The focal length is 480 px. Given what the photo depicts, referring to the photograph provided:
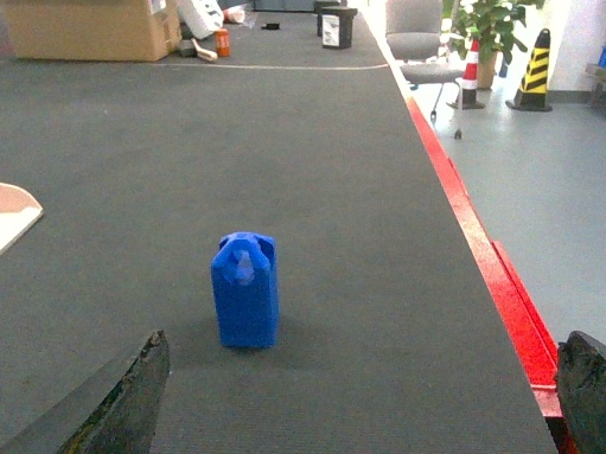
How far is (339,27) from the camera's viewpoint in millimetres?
1672

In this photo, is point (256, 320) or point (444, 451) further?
point (256, 320)

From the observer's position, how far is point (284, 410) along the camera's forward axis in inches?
13.49

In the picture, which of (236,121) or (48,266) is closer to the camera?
(48,266)

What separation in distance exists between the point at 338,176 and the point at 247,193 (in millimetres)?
149

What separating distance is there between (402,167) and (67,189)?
1.663ft

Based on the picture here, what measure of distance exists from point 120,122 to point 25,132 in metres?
0.171

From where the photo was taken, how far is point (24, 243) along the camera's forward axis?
55.6 centimetres

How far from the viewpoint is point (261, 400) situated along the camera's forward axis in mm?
351

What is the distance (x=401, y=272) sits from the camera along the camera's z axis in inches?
19.64

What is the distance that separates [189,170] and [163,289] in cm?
32.4

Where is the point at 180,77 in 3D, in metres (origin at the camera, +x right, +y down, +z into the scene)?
(-0.334, -0.410, 1.318)

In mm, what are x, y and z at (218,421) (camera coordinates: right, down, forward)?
(-60, 139, 335)

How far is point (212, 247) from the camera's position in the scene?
0.546m

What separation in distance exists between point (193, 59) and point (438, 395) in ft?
4.713

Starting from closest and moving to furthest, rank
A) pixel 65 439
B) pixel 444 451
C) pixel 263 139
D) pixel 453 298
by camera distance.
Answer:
pixel 65 439 → pixel 444 451 → pixel 453 298 → pixel 263 139

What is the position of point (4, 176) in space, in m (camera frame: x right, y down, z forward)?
(-0.458, -0.078, 0.737)

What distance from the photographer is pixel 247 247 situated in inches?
14.40

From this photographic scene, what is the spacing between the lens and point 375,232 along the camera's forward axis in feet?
1.885

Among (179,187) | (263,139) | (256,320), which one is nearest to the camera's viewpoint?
(256,320)

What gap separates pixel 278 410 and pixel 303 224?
28.7cm

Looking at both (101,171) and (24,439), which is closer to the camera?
(24,439)

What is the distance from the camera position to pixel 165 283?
0.483 metres
